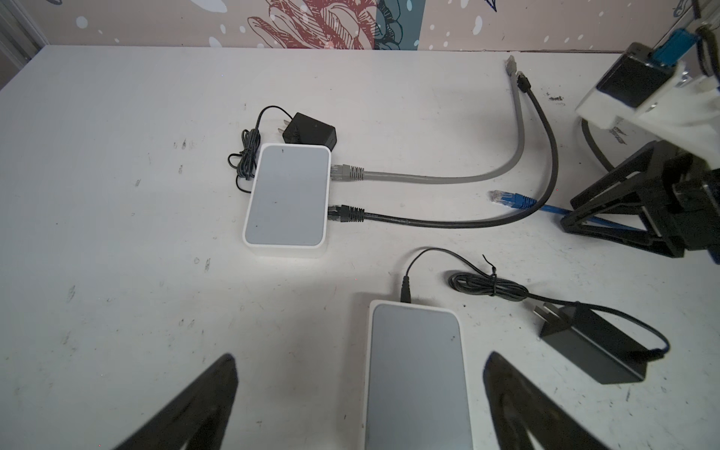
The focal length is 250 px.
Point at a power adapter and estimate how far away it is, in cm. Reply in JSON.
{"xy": [611, 357], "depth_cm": 17.2}
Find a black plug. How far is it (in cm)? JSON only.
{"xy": [306, 130], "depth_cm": 27.9}
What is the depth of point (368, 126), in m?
0.33
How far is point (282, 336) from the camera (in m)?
0.19
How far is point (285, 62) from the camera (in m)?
0.40
